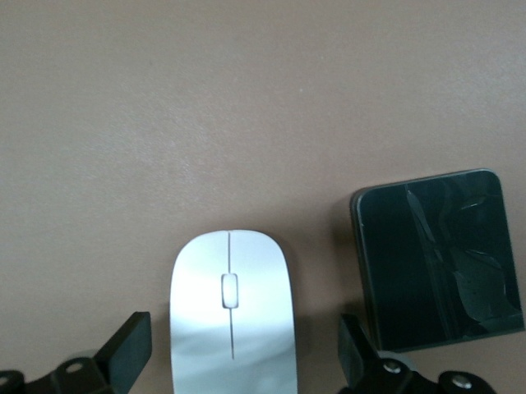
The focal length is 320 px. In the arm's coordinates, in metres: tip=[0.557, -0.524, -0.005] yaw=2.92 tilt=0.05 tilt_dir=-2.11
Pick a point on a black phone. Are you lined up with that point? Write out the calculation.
Black phone: pixel (435, 258)
Where the gripper would land: (245, 320)
Offset right in the image: about 0.093 m
Offset up in the image: about 0.032 m
Image right, in the arm's axes = (cos(yaw), sin(yaw)) = (cos(2.92), sin(2.92)) = (-0.976, 0.220)
Image up, in the arm's axes = (-sin(yaw), cos(yaw)) = (-0.220, -0.976)
Move = offset right * image right + offset up * image up = 0.093 * (-0.976, 0.220) + 0.032 * (-0.220, -0.976) = (-0.098, -0.011) m
Goal = tip + move = (0.557, -0.524) + (-0.098, -0.011) = (0.459, -0.535) m
Length of the move = sqrt((-0.098)^2 + (-0.011)^2) = 0.099 m
Lined up (within 0.02 m)? 0.099 >= 0.02, so no
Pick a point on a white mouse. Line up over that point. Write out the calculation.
White mouse: pixel (232, 315)
Where the gripper would land: (245, 320)
Offset right in the image: about -0.005 m
Offset up in the image: about 0.011 m
Image right, in the arm's axes = (cos(yaw), sin(yaw)) = (cos(2.92), sin(2.92)) = (-0.976, 0.220)
Image up, in the arm's axes = (-sin(yaw), cos(yaw)) = (-0.220, -0.976)
Move = offset right * image right + offset up * image up = -0.005 * (-0.976, 0.220) + 0.011 * (-0.220, -0.976) = (0.002, -0.012) m
Goal = tip + move = (0.557, -0.524) + (0.002, -0.012) = (0.559, -0.536) m
Length of the move = sqrt(0.002^2 + (-0.012)^2) = 0.012 m
Lined up before the move (within 0.02 m)? 0.012 < 0.02, so yes
